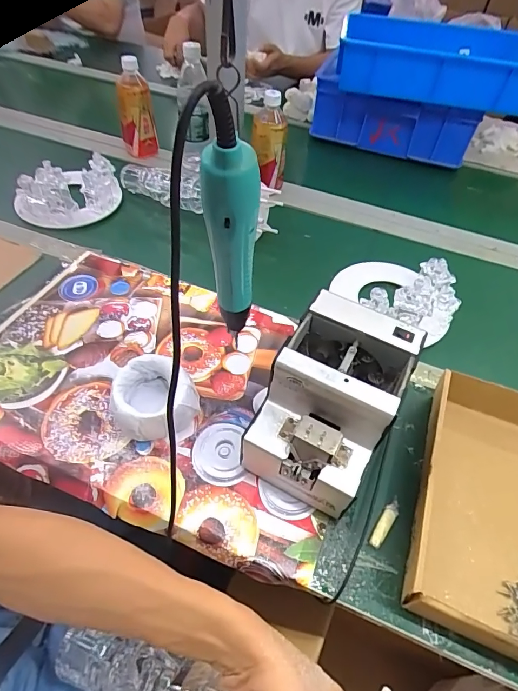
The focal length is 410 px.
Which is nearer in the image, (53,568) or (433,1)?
(53,568)

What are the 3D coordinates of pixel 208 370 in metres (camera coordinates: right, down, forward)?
(-0.070, 0.034, 0.562)

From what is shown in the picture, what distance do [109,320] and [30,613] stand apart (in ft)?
1.240

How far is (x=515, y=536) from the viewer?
452 mm

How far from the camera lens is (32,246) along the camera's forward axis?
685mm

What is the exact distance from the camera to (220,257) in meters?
0.322

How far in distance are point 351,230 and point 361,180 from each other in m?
0.347

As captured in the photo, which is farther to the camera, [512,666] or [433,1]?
[433,1]

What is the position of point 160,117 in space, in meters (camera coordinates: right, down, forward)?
(-0.280, -0.649, 1.155)

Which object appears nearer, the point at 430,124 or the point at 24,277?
the point at 24,277

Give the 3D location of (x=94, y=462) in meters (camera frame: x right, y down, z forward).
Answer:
(-0.188, 0.134, 0.465)

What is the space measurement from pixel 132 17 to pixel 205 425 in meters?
1.647

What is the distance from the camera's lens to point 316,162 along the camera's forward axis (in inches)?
41.67

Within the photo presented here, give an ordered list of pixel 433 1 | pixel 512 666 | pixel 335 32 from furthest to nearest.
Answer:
pixel 335 32 → pixel 433 1 → pixel 512 666

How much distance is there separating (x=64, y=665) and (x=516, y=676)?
1.386 feet

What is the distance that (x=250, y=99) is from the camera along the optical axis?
3.877 ft

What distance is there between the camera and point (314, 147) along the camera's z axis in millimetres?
1039

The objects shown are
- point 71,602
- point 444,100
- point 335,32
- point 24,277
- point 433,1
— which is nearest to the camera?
point 71,602

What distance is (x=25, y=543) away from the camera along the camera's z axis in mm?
318

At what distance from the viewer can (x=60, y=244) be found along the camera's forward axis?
2.312 feet

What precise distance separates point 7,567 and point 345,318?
0.371 m

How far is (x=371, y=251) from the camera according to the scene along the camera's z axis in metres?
0.794

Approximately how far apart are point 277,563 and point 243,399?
7.83 inches
